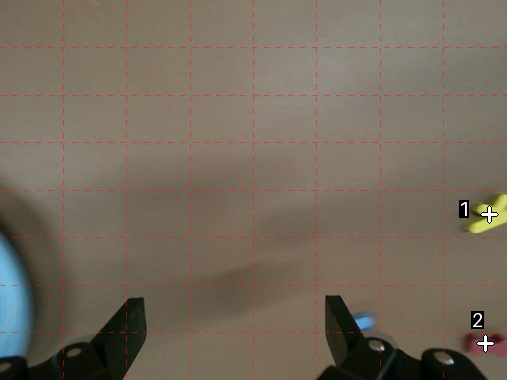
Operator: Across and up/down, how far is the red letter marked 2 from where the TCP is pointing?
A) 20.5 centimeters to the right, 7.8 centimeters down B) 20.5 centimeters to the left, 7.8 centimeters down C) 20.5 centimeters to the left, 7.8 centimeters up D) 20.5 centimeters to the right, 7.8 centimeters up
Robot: A
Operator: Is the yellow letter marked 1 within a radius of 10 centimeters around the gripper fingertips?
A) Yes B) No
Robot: B
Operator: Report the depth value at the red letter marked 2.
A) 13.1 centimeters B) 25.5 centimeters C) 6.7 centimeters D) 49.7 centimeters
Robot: B
